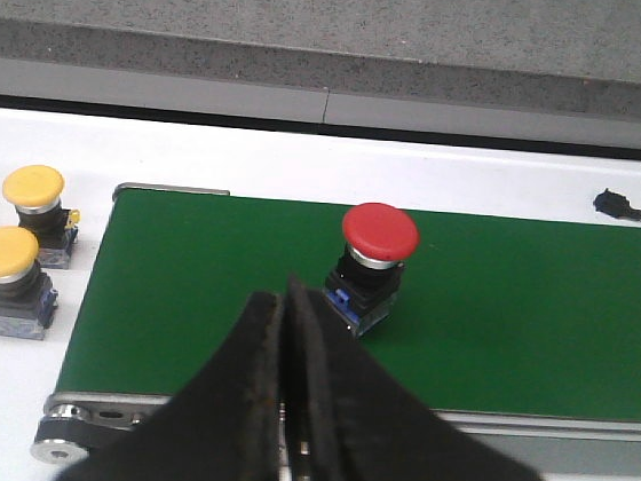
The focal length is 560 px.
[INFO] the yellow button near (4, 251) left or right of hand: left
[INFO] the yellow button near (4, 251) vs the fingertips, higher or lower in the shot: higher
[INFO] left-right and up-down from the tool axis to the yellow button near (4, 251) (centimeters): 16.0 left, then 7.3 down
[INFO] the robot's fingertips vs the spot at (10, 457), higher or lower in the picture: higher
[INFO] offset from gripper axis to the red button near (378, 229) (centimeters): 5.0 right, then 4.1 down
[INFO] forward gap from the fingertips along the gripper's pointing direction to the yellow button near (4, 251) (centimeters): 20.6
